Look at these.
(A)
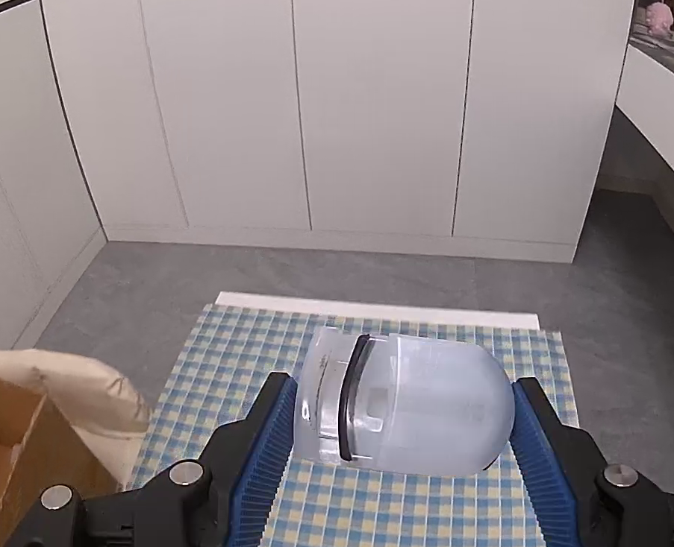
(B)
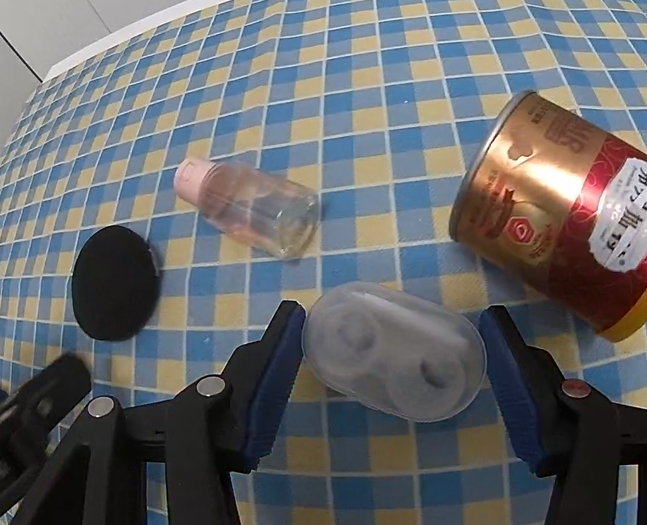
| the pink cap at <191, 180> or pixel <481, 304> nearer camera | pixel <481, 304> |
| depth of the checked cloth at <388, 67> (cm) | 16.0 |
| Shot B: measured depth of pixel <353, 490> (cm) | 10.9 |
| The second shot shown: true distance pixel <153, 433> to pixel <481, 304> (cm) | 10.0 |
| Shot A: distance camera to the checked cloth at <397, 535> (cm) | 46.2 |
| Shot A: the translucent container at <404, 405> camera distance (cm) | 10.6 |
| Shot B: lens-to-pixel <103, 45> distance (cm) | 25.4 |
